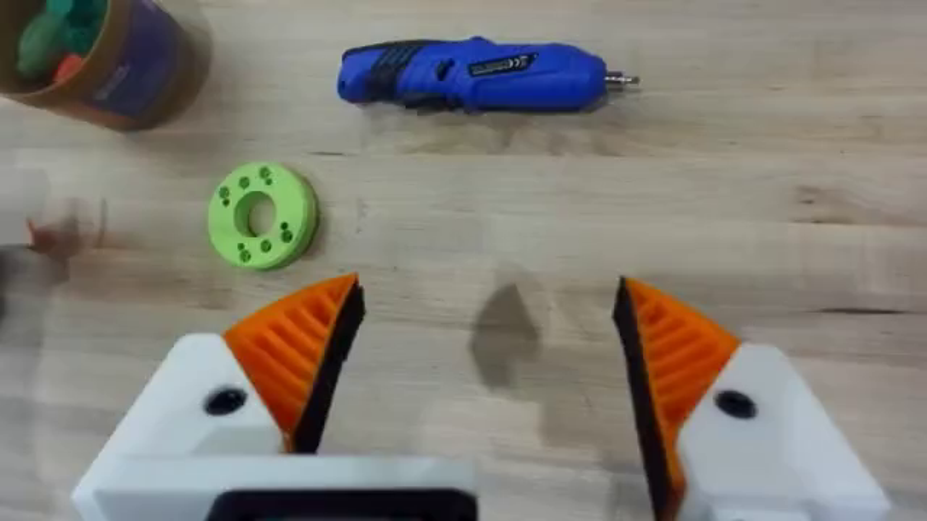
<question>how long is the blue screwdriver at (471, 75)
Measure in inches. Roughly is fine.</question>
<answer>approx. 9 inches</answer>
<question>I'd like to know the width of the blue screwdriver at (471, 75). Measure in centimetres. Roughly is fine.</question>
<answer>approx. 5 centimetres</answer>
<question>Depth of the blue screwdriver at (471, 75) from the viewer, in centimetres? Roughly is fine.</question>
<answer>approx. 38 centimetres</answer>
